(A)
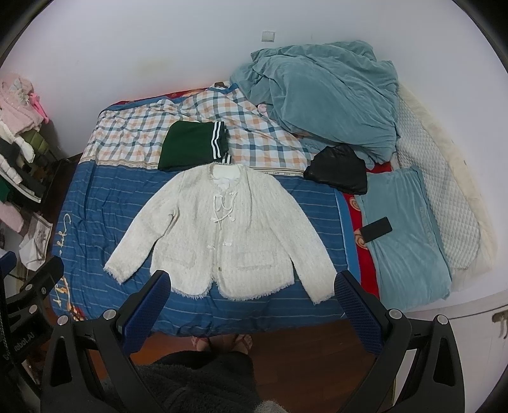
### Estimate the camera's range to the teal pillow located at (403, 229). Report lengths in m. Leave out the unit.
0.766

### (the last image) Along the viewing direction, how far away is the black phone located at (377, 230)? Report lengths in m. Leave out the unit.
0.811

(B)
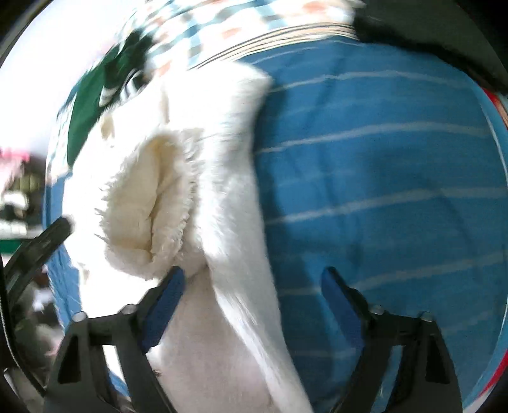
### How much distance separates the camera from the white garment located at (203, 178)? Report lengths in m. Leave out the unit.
0.143

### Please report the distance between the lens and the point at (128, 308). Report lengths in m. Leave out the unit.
0.068

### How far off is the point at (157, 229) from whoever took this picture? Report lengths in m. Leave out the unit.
0.136

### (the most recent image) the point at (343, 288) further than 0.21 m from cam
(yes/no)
no

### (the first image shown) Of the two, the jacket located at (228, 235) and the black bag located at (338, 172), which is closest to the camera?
jacket

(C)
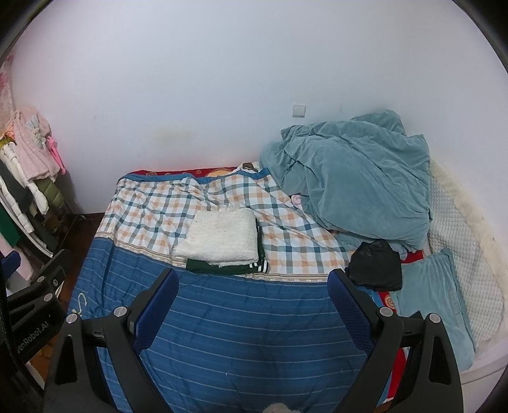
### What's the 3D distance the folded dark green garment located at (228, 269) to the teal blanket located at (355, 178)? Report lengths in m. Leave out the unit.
0.861

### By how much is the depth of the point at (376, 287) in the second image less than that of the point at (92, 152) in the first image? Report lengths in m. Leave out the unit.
0.803

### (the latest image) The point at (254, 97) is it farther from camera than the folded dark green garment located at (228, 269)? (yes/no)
yes

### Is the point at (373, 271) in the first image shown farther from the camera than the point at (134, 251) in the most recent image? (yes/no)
no

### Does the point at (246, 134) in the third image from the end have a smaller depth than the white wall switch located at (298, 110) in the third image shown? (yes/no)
yes

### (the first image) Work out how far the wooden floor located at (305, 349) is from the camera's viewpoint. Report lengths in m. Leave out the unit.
1.058

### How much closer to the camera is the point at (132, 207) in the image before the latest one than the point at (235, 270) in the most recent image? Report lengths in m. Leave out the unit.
0.805

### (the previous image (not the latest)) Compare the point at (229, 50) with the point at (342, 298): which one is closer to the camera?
point at (342, 298)

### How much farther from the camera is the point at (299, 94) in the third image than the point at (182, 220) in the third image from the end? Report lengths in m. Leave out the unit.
0.354

